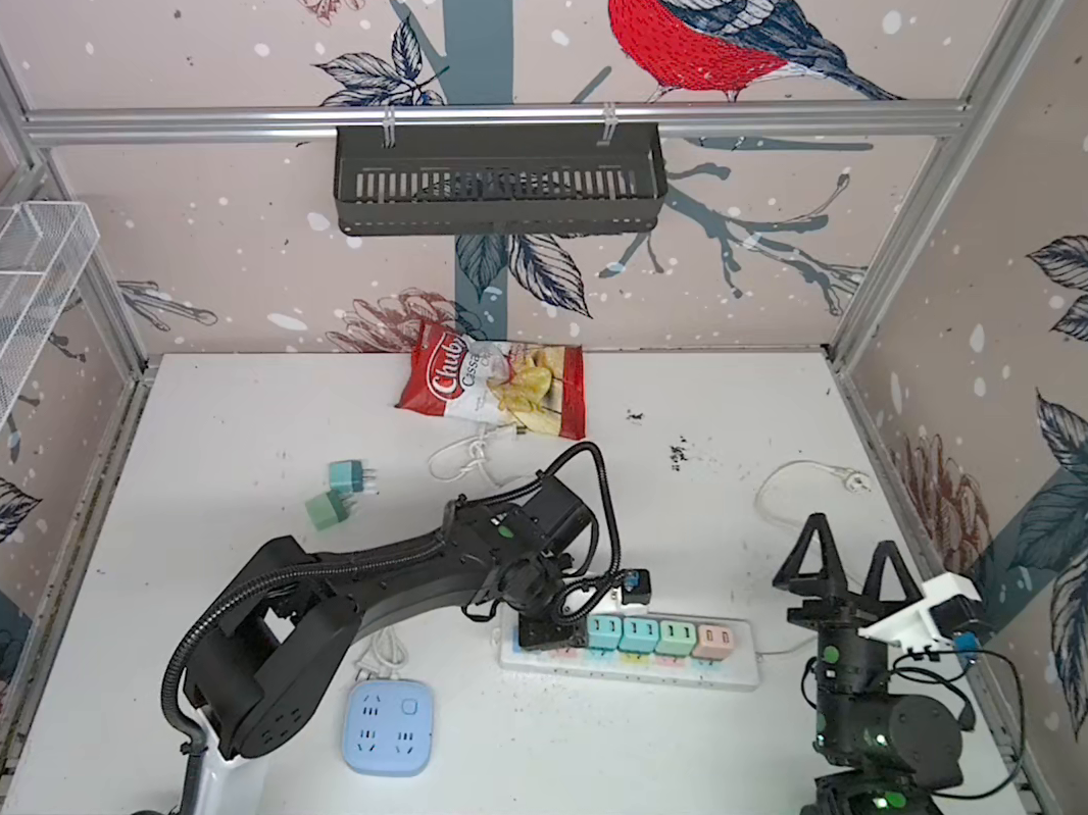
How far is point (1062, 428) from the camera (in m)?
0.797
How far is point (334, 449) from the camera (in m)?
1.118
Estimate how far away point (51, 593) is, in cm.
102.5
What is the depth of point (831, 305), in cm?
120.9
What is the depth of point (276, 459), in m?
1.109
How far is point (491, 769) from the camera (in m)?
0.827
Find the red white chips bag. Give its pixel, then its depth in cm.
(542, 390), 115.3 cm
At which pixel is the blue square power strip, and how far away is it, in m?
(388, 729), 0.826 m
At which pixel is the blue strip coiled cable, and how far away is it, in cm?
(372, 664), 88.8 cm
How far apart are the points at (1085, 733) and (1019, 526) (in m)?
0.225
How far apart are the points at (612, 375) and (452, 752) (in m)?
0.637
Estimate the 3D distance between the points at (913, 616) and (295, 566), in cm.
51.1
